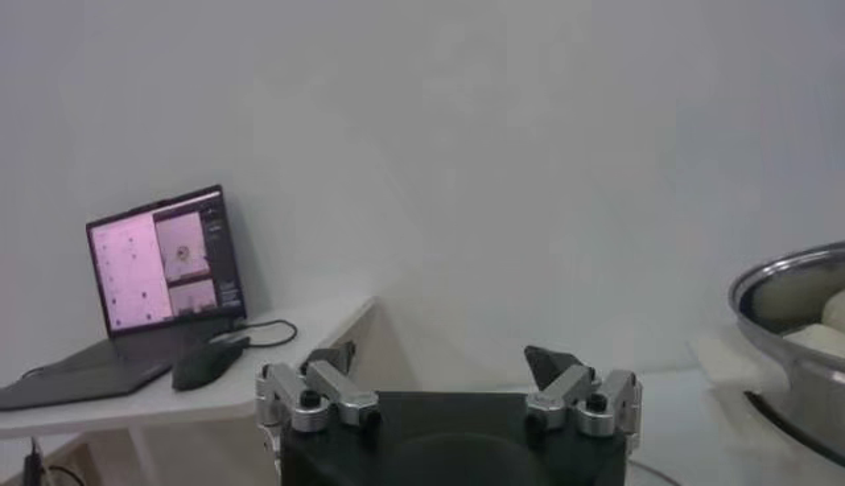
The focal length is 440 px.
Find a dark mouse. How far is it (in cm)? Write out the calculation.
Location: (203, 365)
Edge pixels: (172, 381), (248, 343)
Size in the image = √((248 − 172)² + (381 − 343)²) = 85 px
Actual size ≈ 11.3 cm
Depth = focal length × actual size ÷ size in the image = 440 × 11.3 ÷ 85 = 58.5 cm
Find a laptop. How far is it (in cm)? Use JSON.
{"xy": [163, 248], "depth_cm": 85.4}
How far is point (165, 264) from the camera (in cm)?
85.4
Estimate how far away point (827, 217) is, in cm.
59.0
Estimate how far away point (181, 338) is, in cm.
74.5
